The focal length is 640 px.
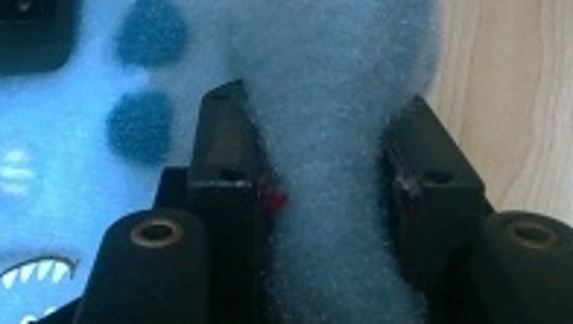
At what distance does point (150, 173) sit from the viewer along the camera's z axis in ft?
0.342

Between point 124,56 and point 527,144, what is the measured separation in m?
0.154

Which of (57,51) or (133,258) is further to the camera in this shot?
(57,51)

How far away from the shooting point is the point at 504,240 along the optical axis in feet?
0.241

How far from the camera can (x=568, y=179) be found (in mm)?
207

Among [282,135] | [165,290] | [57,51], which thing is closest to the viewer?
[165,290]

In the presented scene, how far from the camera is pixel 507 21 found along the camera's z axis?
22.3 cm

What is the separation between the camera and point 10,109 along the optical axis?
12.3cm

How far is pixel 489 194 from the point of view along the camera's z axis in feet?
0.695

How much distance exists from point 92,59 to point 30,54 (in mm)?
13

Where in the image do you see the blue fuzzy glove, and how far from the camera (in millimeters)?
(71, 115), 115 millimeters

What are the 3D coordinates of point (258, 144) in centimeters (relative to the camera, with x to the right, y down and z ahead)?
(-0.4, -0.2, 8.3)

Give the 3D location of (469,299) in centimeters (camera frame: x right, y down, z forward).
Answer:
(2.0, 1.5, 7.3)

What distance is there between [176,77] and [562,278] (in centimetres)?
6.0

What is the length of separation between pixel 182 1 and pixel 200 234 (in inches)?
1.79

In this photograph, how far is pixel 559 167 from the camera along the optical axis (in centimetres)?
20.8

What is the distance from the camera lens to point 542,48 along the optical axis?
8.56 inches

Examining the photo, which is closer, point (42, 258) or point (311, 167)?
point (311, 167)
